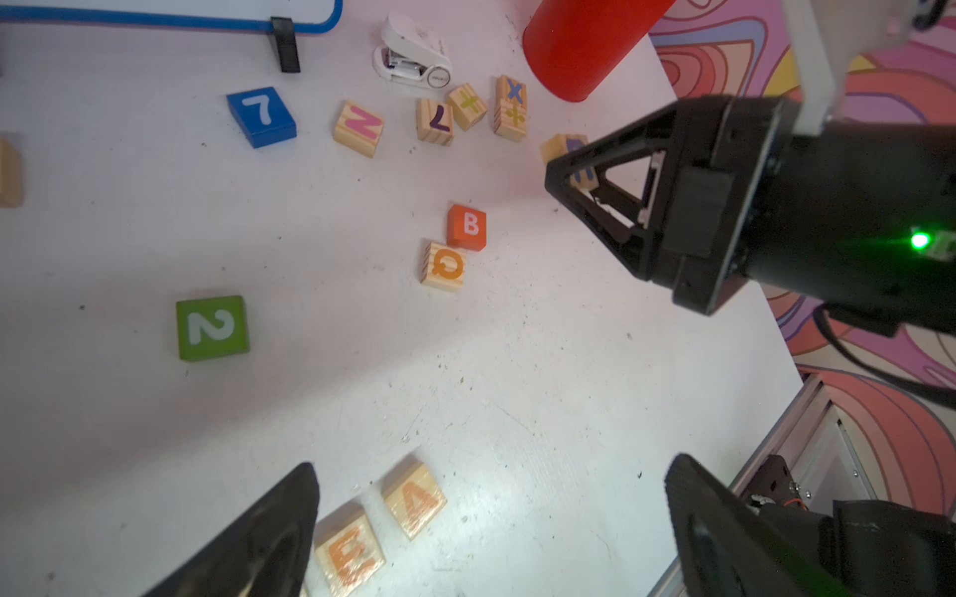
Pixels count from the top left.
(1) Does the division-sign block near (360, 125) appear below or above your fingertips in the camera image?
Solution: Above
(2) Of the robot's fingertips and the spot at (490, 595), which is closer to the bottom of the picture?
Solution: The spot at (490, 595)
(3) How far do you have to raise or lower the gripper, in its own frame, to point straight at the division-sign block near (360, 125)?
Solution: Up by 3.1 inches
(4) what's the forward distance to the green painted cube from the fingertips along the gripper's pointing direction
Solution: 3.7 inches
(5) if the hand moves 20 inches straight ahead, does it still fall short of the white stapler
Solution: No
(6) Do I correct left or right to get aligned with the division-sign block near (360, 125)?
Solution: Left
